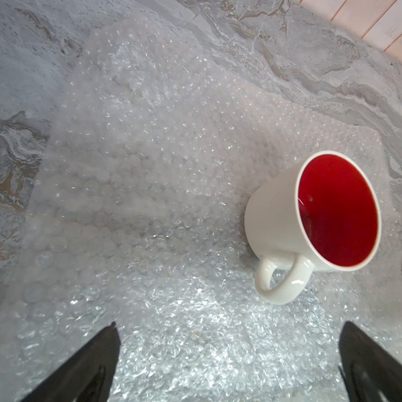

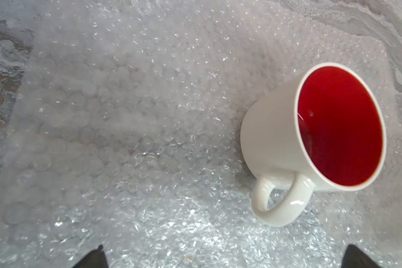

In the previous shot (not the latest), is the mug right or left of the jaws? Right
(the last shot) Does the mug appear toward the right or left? Right
